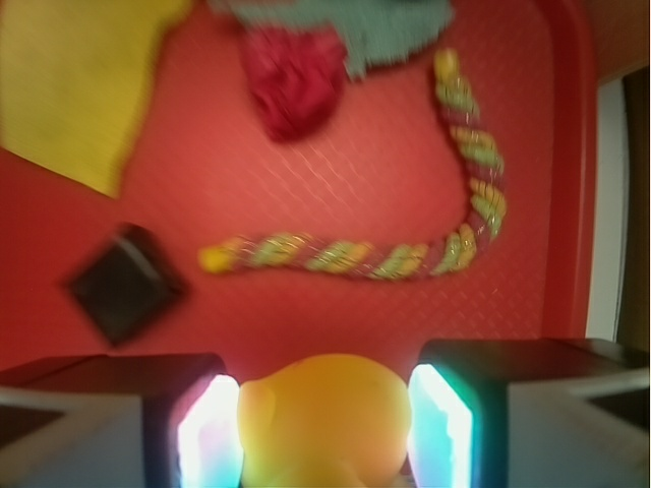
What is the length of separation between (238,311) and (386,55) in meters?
0.153

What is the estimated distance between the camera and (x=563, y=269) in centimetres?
18.1

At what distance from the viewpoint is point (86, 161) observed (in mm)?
171

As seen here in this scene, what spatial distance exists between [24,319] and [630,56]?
35.8 cm

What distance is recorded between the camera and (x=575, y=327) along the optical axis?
6.96 inches

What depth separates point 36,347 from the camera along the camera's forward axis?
17.9 cm

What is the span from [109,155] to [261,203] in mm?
84

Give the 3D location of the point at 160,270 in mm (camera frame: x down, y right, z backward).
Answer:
(11, -73, -162)

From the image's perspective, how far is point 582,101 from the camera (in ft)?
0.555

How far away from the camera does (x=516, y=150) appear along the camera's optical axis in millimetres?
182

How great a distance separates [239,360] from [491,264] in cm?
15.1

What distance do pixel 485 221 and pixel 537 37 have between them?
117 millimetres

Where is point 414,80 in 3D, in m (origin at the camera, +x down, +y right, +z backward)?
(-0.090, 0.057, -0.176)

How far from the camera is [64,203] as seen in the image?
6.85 inches

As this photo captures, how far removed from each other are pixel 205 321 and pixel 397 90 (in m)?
0.162

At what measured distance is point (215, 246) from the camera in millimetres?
179

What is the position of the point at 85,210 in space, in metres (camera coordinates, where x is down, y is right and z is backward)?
(-0.020, -0.120, -0.175)

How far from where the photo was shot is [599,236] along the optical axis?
0.630 feet
